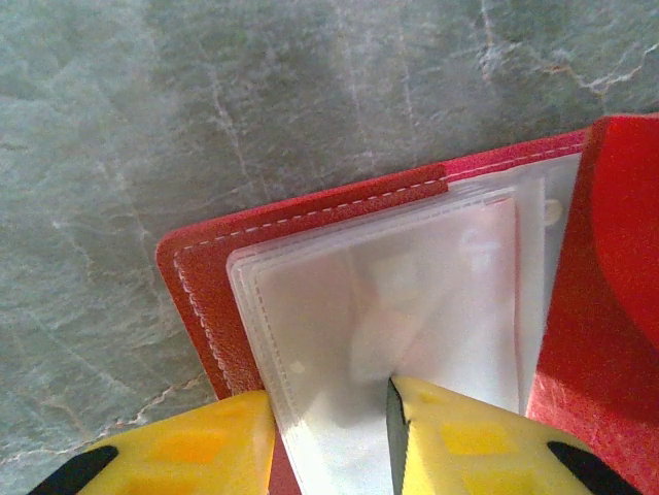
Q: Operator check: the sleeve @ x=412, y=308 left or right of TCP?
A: Right.
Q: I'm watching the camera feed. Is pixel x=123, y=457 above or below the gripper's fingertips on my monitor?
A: Below.
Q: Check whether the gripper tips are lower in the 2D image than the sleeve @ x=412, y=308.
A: Yes.
